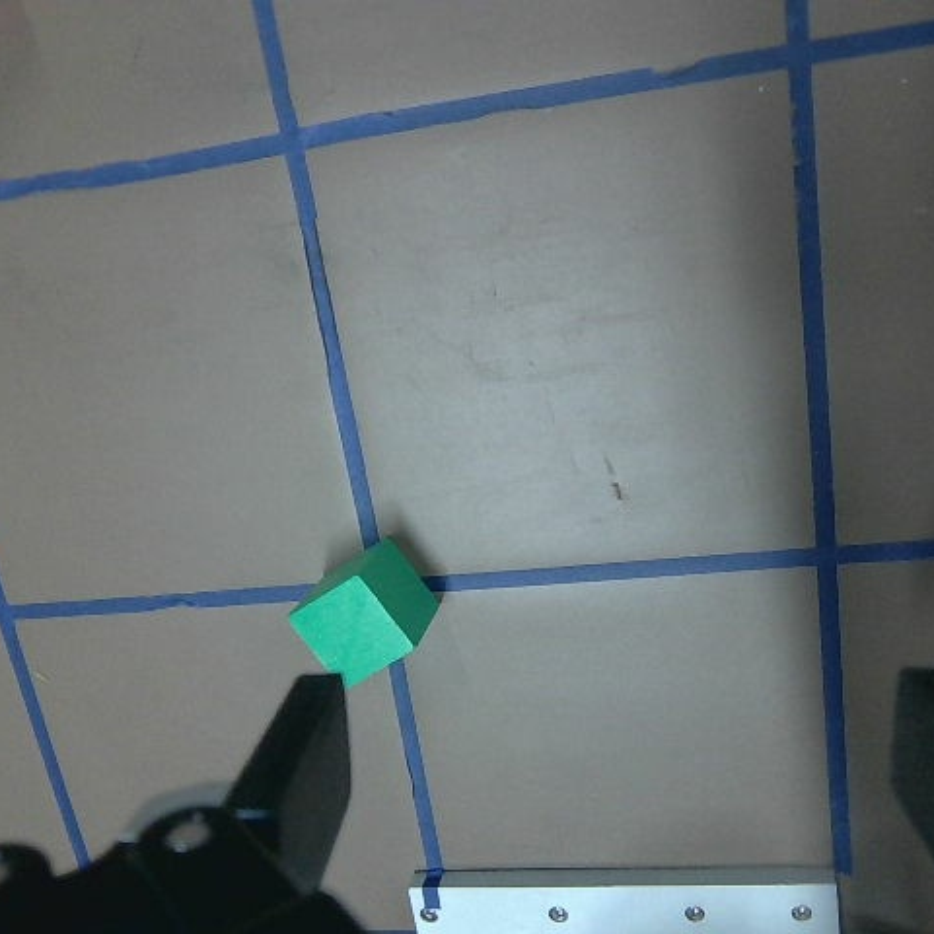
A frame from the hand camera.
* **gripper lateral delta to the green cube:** 4.3 inches left
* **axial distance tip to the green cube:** 10.8 inches
